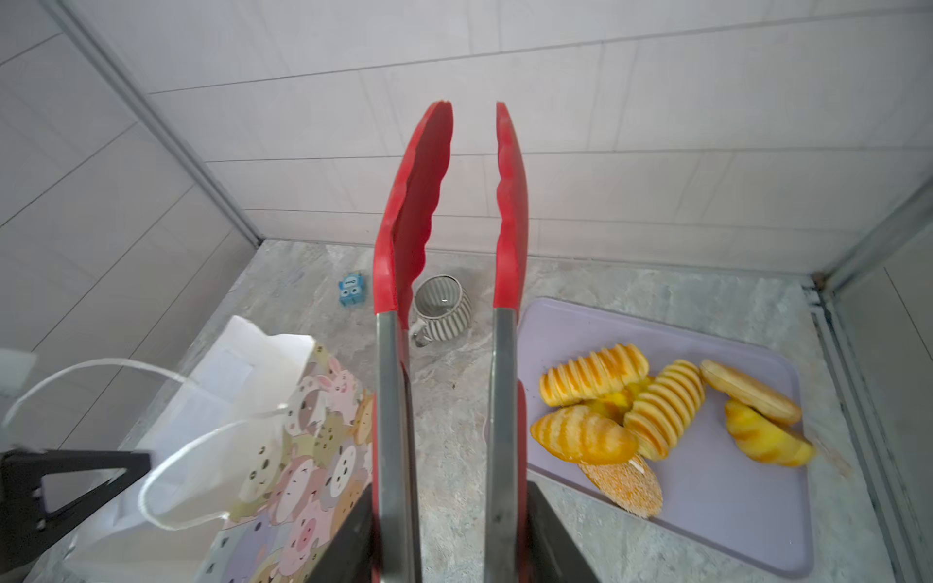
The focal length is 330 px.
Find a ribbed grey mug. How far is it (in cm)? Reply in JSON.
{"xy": [439, 322], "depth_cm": 52.8}
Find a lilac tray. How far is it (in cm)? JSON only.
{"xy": [736, 505], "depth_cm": 39.3}
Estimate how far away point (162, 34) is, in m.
0.518
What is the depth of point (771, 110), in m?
0.393
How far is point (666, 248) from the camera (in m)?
0.582
